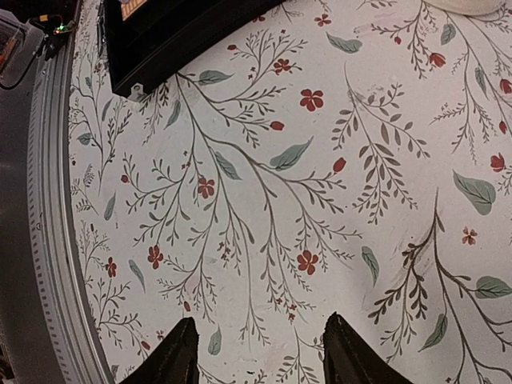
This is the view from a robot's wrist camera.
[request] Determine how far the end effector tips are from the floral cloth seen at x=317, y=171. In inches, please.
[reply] 4.1
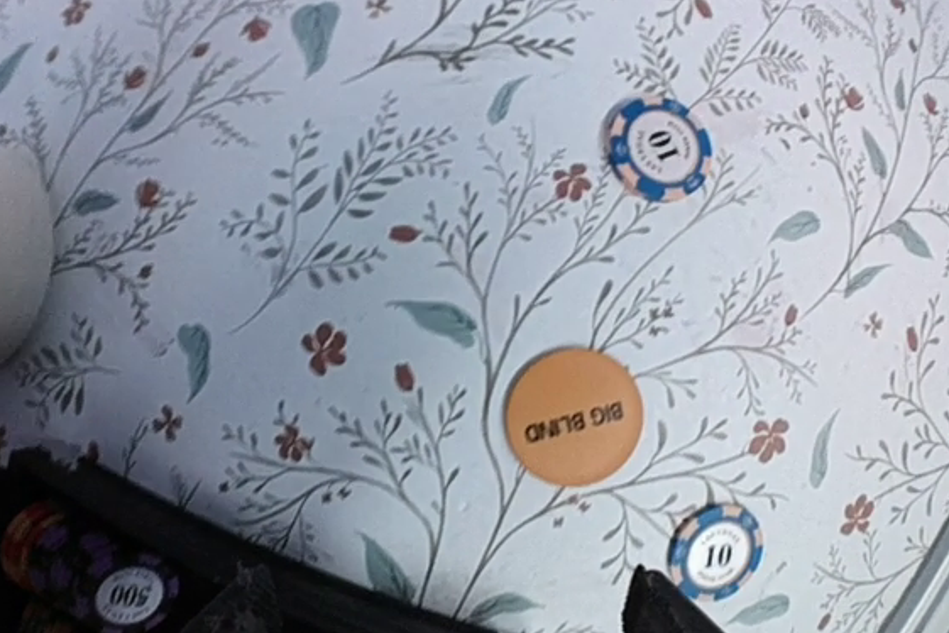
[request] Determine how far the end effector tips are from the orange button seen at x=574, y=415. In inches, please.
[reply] 4.2
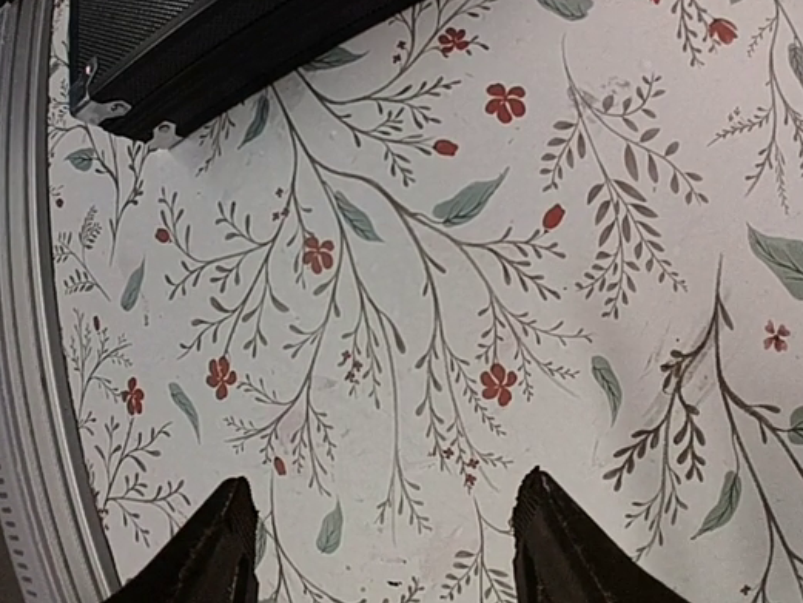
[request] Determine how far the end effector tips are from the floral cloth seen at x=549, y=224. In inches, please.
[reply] 4.7
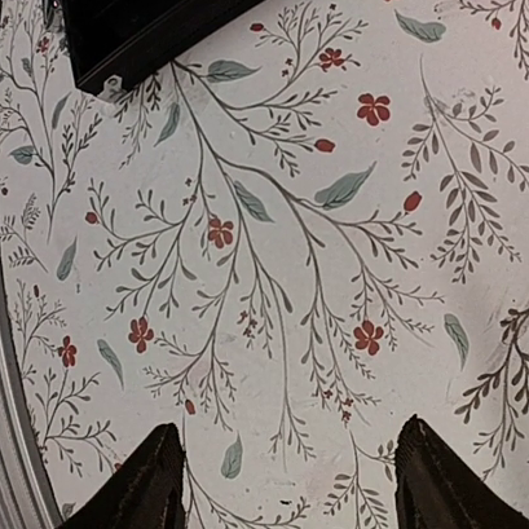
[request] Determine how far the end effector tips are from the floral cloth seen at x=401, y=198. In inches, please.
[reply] 4.9
